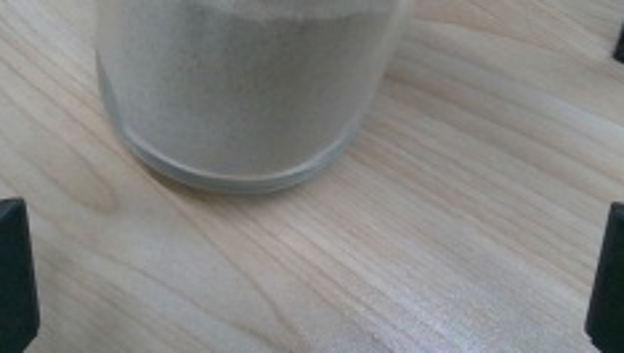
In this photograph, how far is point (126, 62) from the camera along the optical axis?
12.3 cm

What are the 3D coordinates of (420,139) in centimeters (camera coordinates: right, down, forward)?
(3.2, -1.1, 17.8)

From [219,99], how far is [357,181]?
0.056 m

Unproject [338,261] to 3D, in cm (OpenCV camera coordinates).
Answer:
(0.6, 2.1, 14.7)

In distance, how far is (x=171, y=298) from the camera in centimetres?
13.0

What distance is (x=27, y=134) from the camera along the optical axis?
0.482ft

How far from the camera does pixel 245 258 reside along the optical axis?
0.462 ft

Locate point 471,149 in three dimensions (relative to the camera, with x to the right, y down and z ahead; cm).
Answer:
(4.8, -0.8, 18.1)

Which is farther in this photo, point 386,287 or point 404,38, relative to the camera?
point 404,38

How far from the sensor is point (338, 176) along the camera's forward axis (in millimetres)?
163

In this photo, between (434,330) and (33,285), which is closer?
(33,285)

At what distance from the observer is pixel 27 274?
86 mm

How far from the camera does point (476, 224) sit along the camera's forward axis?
0.164 metres

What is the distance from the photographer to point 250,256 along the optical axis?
0.465 ft

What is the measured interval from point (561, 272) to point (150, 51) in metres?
0.121

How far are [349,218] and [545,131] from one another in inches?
3.14

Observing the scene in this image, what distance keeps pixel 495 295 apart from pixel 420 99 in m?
0.067

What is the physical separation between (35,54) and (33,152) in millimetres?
37

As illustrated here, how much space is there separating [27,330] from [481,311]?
0.350 ft

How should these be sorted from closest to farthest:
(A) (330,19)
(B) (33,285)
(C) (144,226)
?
(B) (33,285) → (A) (330,19) → (C) (144,226)

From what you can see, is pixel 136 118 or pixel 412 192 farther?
pixel 412 192

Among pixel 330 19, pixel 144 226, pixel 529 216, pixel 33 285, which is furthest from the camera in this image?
pixel 529 216

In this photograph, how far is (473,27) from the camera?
21.9 centimetres
